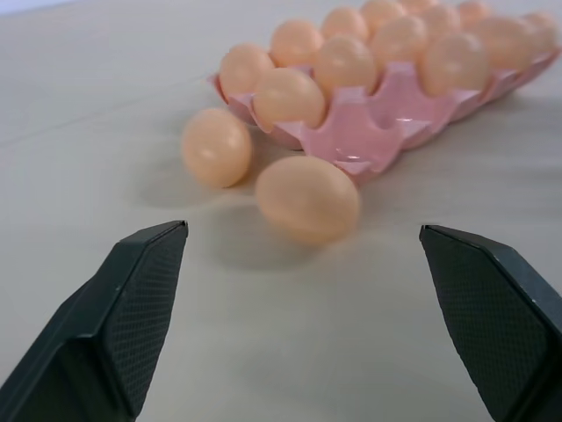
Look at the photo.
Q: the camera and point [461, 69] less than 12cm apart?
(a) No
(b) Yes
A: a
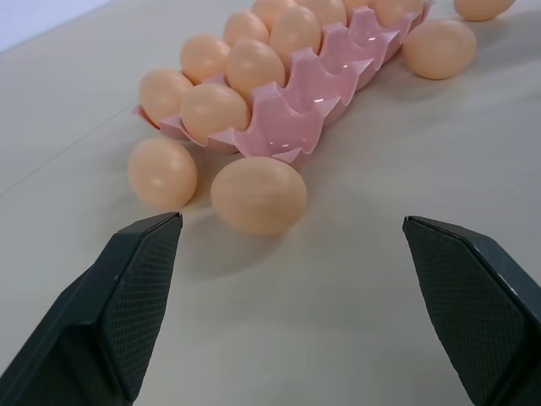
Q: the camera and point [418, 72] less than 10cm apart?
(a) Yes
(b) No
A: b
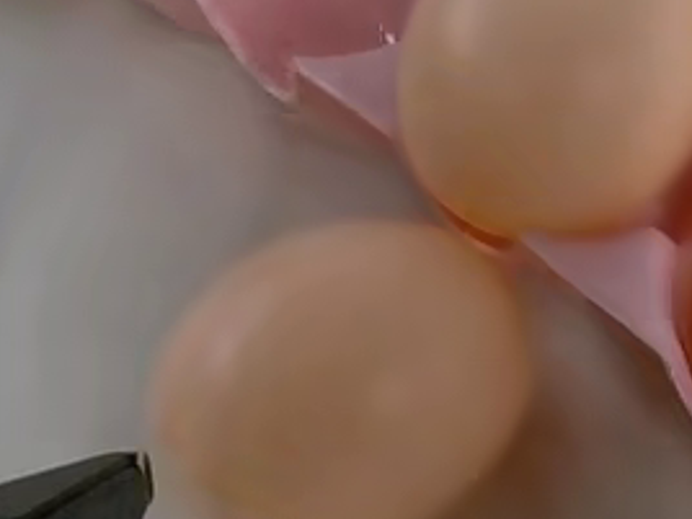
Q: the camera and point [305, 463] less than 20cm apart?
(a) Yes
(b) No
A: a
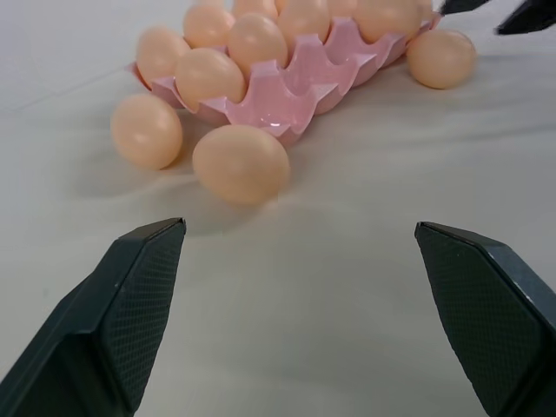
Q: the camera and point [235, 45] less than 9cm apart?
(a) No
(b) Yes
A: a
